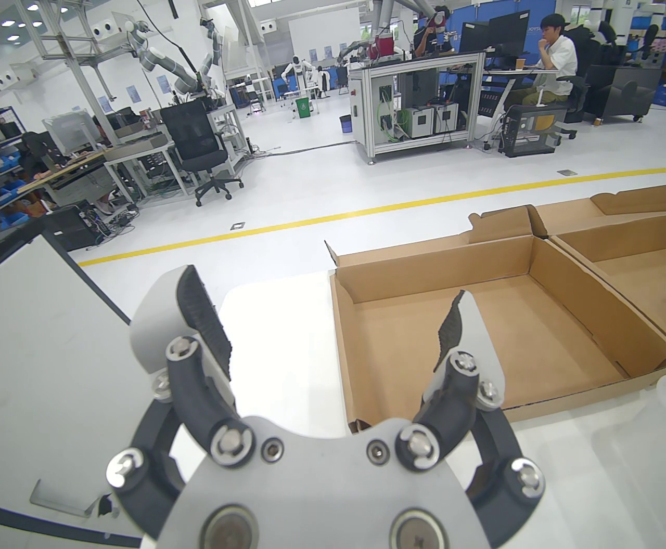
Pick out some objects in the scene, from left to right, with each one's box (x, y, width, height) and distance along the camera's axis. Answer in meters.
1. black computer tower: [41, 205, 63, 46]; 2.514 m
2. black office chair: [161, 100, 83, 106]; 2.801 m
3. black office chair: [247, 90, 19, 26]; 5.874 m
4. whiteboard: [289, 7, 72, 54]; 4.756 m
5. green bin: [296, 97, 15, 22]; 5.497 m
6. open cardboard box: [329, 207, 337, 224]; 0.296 m
7. blue bin: [340, 115, 12, 19]; 4.067 m
8. black computer monitor: [458, 21, 32, 32]; 2.367 m
9. black computer monitor: [488, 10, 42, 48]; 2.073 m
10. black computer tower: [499, 104, 68, 54]; 2.390 m
11. black office chair: [557, 76, 32, 63]; 2.568 m

